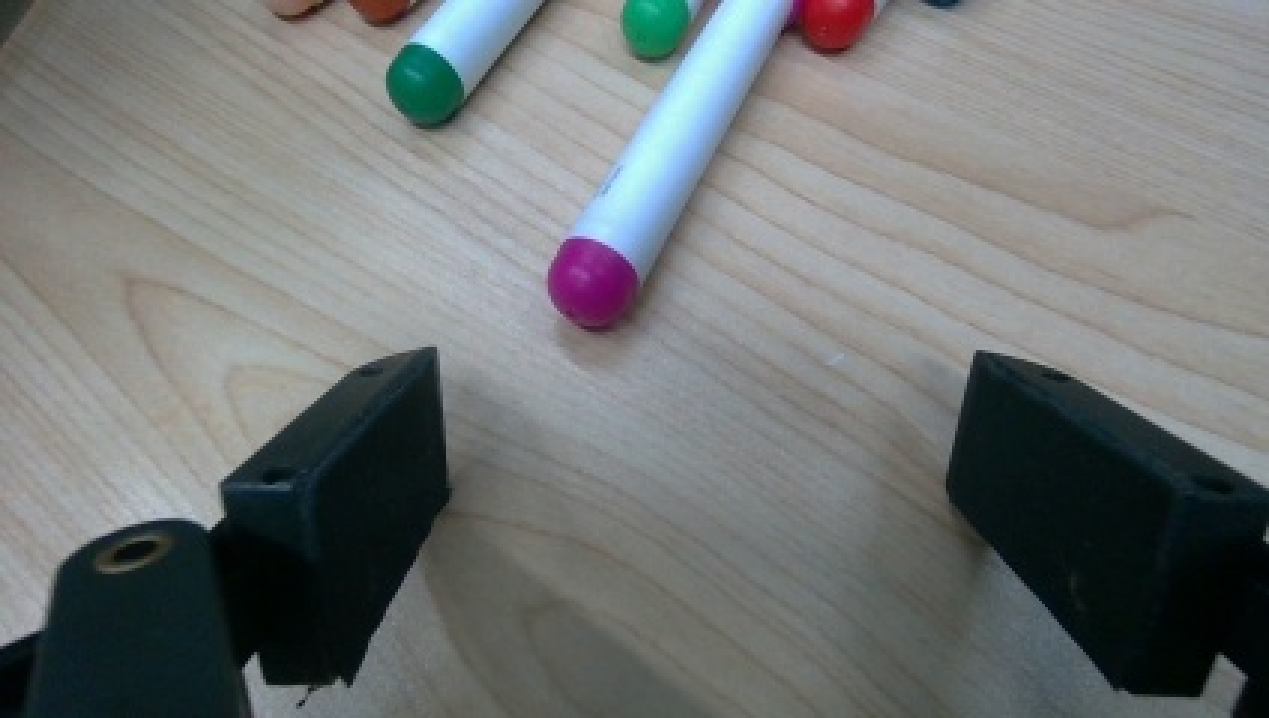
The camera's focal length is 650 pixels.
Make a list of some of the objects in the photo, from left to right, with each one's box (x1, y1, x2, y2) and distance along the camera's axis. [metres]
white marker with green tip: [386, 0, 545, 126]; 0.131 m
white marker with purple tip: [548, 0, 793, 329]; 0.109 m

